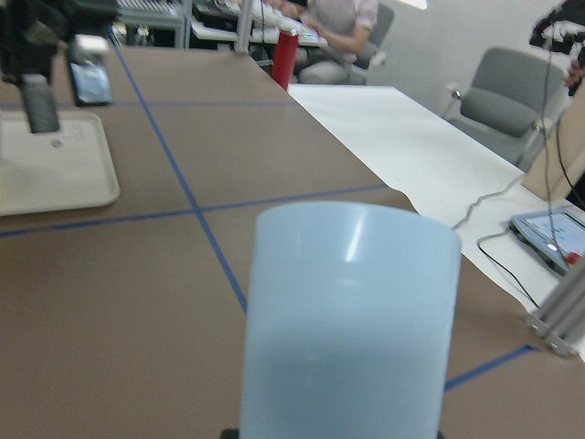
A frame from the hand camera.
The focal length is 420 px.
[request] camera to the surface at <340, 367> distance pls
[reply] The surface at <340, 367> sits about 112 mm away.
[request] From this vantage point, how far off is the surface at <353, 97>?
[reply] 1567 mm, roughly.
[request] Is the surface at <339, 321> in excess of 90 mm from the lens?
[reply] Yep
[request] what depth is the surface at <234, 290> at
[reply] About 559 mm from the camera.
